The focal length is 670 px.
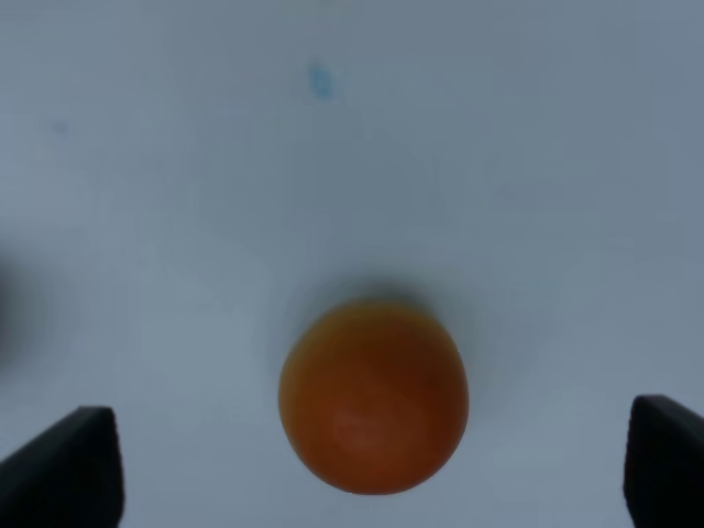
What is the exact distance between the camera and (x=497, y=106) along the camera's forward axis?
24.4 cm

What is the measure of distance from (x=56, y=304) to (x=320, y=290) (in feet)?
0.315

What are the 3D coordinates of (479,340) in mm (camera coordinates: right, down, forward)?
(49, 29, 263)

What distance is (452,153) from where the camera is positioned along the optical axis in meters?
0.246

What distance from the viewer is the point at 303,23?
23.2 centimetres

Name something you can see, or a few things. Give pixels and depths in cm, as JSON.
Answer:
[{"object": "orange-red fruit", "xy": [375, 396], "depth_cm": 21.2}]

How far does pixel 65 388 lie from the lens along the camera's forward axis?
0.830 ft

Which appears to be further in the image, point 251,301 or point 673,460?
point 251,301

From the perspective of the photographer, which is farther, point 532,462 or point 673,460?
point 532,462

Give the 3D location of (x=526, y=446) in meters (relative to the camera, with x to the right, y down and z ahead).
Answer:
(0.070, 0.073, 0.274)

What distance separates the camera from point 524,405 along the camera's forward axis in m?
0.271

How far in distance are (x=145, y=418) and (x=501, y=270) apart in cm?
14.7

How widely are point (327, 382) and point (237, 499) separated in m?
0.086

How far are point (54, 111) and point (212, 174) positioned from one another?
56 mm

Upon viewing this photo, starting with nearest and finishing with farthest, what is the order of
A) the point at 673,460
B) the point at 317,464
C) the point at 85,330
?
the point at 673,460 < the point at 317,464 < the point at 85,330

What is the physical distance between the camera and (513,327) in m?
0.263

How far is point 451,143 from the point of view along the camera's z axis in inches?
9.67

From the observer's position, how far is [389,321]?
0.226 meters
